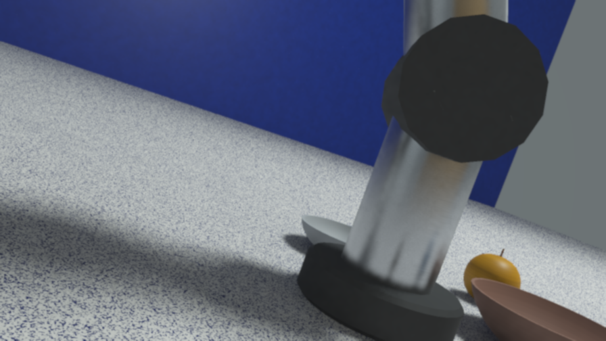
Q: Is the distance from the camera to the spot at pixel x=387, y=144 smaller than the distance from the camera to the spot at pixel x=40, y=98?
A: yes
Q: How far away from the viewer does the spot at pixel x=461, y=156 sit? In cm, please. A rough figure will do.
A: around 36cm
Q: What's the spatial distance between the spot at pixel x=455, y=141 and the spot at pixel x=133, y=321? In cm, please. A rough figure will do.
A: around 24cm
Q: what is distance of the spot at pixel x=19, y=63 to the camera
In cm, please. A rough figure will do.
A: around 179cm
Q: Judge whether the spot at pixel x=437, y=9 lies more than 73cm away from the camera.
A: no
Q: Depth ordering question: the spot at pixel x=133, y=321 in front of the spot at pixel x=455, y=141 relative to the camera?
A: yes
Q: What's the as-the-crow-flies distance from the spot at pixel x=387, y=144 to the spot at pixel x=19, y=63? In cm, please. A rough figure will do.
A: around 179cm
